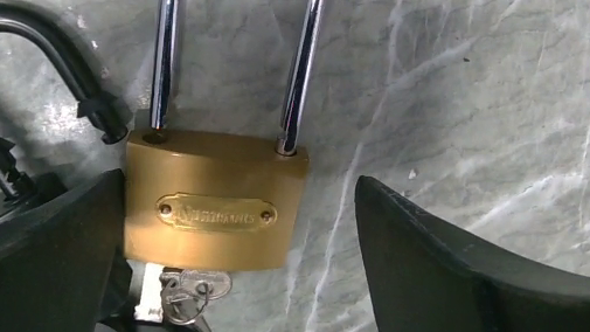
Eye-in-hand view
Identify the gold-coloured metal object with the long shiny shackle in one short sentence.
It is a padlock.
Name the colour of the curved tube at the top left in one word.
Black
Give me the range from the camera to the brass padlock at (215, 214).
Depth: 146 mm.
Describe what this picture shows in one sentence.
A brass padlock with keys in its base lies on a grey marbled surface between two dark gripper fingers, with some black objects at the left.
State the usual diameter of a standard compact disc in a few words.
About 12 centimetres
